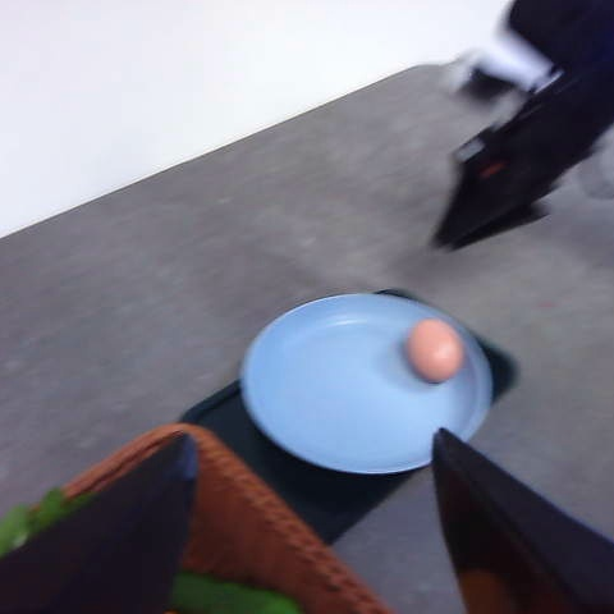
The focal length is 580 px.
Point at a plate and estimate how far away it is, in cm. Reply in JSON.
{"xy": [331, 390], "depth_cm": 50.7}
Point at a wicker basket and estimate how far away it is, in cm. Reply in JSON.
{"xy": [238, 513], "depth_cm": 38.2}
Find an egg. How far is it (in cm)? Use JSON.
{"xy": [436, 349], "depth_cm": 50.5}
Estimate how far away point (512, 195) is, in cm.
45.8
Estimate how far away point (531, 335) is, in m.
0.557
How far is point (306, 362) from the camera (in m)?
0.534
